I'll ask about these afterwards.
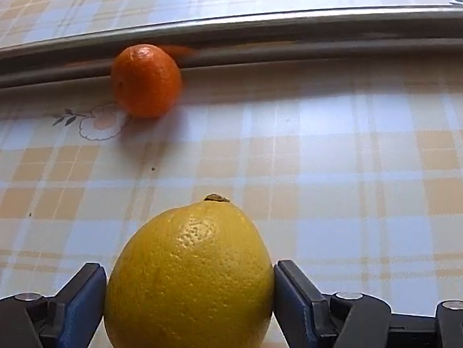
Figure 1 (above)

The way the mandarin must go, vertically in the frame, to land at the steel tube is up.
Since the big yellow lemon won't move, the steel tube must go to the left in the image to meet it.
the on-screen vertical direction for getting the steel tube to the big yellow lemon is down
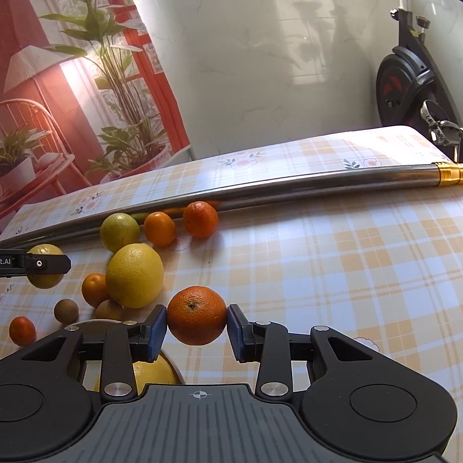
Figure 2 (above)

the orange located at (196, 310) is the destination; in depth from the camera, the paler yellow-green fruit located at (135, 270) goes closer
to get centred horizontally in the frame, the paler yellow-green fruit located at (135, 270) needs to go right.
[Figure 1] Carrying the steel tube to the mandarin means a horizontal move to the left in the frame.
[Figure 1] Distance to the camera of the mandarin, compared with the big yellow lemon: farther.
